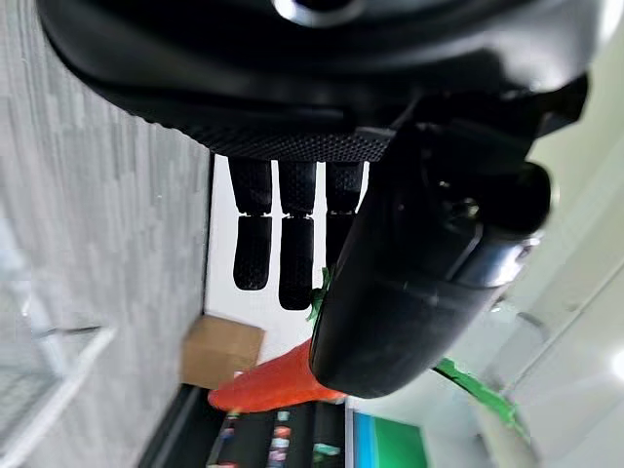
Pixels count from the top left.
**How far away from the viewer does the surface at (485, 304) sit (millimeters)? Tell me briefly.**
From the lens, the surface at (485, 304) is about 61 millimeters away.

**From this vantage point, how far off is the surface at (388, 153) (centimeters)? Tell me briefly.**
Seen from the camera, the surface at (388, 153) lies at a depth of 6.0 centimeters.

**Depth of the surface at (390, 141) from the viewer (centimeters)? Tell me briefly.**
In camera coordinates, the surface at (390, 141) has a depth of 6.1 centimeters.

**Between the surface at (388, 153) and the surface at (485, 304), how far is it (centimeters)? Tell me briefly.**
As the crow flies, the surface at (485, 304) to the surface at (388, 153) is 3.6 centimeters.

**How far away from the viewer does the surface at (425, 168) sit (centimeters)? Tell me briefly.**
The surface at (425, 168) has a depth from the camera of 5.3 centimeters.

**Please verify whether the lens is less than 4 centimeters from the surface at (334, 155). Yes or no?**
no

